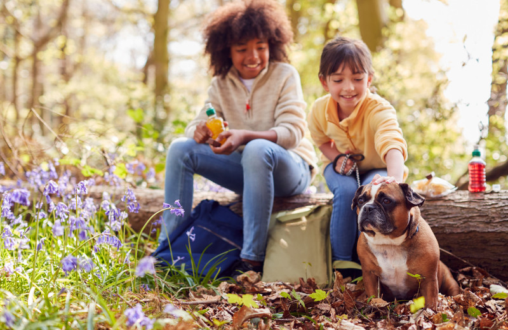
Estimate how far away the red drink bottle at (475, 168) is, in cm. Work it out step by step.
Endpoints: (477, 145), (476, 192)
Physical size ≈ 36.6 cm
Size in the image = sqrt((477 - 476)^2 + (192 - 145)^2) = 47 px
Focal length ≈ 400 px
Depth = focal length * physical size / size in the image = 400 * 36.6 / 47 = 311.5 cm
